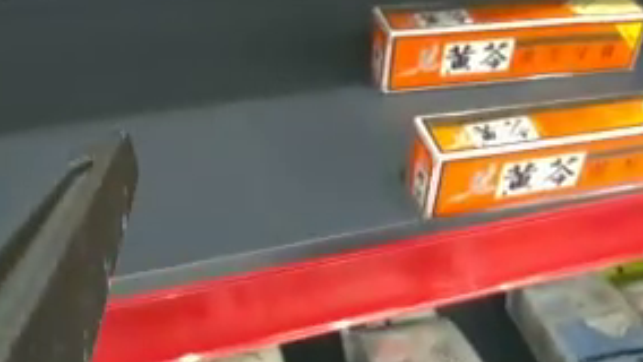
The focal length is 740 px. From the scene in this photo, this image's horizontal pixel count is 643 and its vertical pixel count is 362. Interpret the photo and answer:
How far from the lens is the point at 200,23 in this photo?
54.0 centimetres

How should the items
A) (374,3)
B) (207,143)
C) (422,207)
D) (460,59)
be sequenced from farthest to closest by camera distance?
(374,3)
(460,59)
(207,143)
(422,207)

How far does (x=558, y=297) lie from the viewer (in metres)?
0.823

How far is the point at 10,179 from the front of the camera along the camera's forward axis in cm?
40.0

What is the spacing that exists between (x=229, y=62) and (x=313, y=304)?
8.05 inches

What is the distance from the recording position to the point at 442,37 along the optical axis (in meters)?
0.462

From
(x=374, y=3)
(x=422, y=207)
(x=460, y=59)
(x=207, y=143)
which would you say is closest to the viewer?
(x=422, y=207)

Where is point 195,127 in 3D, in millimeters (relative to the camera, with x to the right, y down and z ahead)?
(-72, -30, 443)

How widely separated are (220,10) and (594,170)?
30.3cm

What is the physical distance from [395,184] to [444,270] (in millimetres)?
56

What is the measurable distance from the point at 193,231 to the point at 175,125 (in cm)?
9.5

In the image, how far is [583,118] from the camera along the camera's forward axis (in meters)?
0.386

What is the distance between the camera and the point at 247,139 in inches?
17.09

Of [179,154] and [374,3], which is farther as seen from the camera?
[374,3]

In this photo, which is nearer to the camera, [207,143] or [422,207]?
[422,207]

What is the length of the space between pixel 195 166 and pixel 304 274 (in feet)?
0.319

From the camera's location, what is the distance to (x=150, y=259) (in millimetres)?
353

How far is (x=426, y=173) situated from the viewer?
0.375m

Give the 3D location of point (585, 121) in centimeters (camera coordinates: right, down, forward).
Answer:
(14.1, -3.1, 38.5)

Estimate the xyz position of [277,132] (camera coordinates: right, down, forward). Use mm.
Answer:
(-25, -28, 442)

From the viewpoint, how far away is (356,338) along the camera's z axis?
782 millimetres

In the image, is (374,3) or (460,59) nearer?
(460,59)

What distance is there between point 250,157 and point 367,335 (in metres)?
0.413
